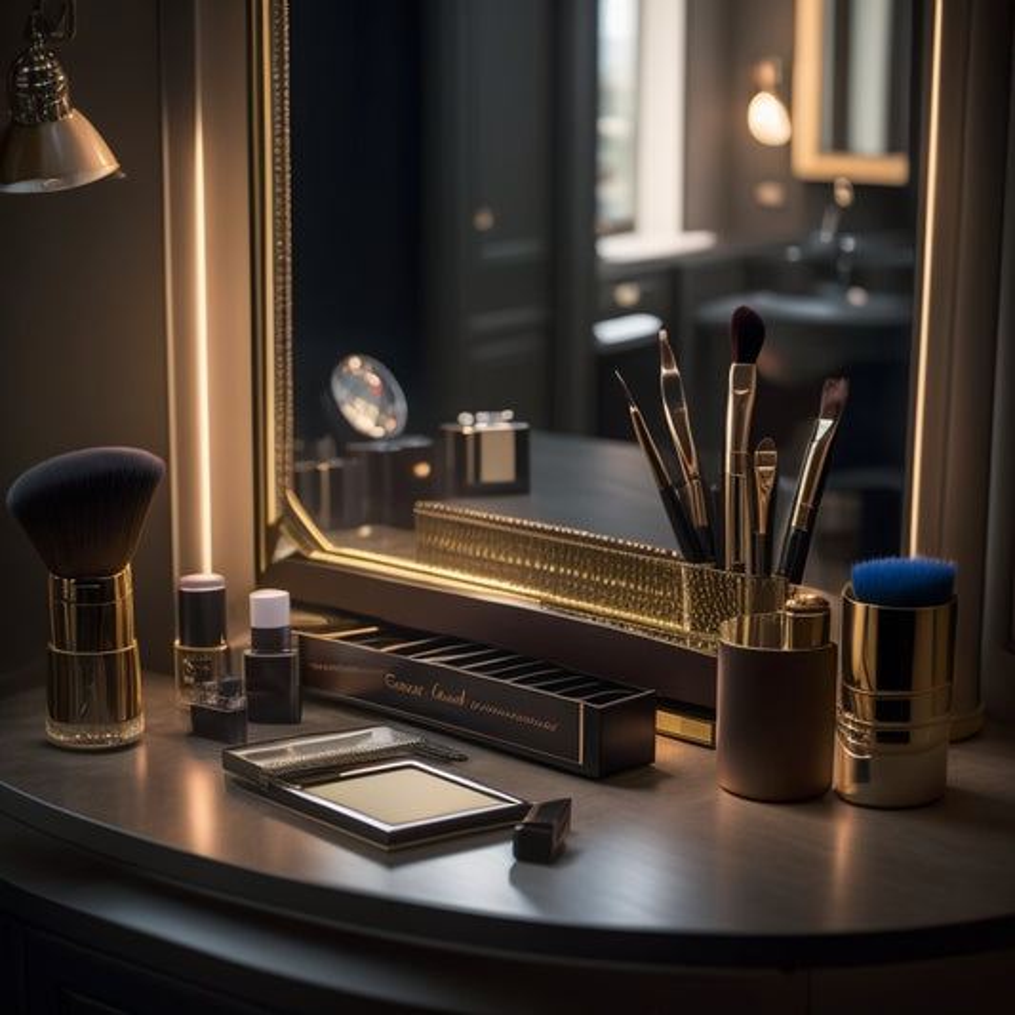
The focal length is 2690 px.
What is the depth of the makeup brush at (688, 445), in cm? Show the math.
Edges: (660, 330), (711, 562)
True size parallel to the image plane ≈ 10.1 cm
Apparent size = √((711 - 660)² + (562 - 330)²) = 238 px
Depth = focal length · true size / apparent size = 2690 · 10.1 / 238 = 114.2 cm
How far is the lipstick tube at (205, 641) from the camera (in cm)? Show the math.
Edges: (182, 576), (187, 710)
True size parallel to the image plane ≈ 6.0 cm
Apparent size = √((187 - 182)² + (710 - 576)²) = 134 px
Depth = focal length · true size / apparent size = 2690 · 6.0 / 134 = 120.4 cm
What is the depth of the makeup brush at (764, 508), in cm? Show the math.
Edges: (766, 438), (765, 577)
True size parallel to the image plane ≈ 5.7 cm
Apparent size = √((766 - 765)² + (577 - 438)²) = 139 px
Depth = focal length · true size / apparent size = 2690 · 5.7 / 139 = 110.3 cm
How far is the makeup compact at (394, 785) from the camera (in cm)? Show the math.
Edges: (223, 751), (529, 807)
True size parallel to the image plane ≈ 12.5 cm
Apparent size = √((529 - 223)² + (807 - 751)²) = 311 px
Depth = focal length · true size / apparent size = 2690 · 12.5 / 311 = 108.1 cm
